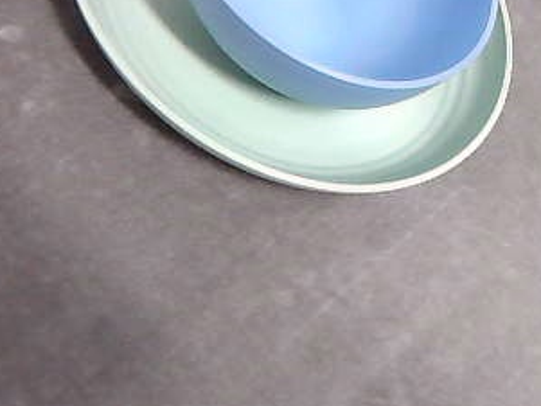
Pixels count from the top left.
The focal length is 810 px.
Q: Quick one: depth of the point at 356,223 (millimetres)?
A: Its depth is about 347 mm.
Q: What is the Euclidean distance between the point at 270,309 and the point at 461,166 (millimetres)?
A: roughly 125 mm
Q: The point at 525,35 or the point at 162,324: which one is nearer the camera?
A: Closer: the point at 162,324
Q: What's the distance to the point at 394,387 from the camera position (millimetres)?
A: Approximately 320 mm.
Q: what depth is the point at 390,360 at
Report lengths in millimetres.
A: Its depth is about 325 mm.
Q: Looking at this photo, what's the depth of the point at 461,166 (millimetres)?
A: 381 mm from the camera.
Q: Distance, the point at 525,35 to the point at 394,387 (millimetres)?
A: My estimate is 218 mm.
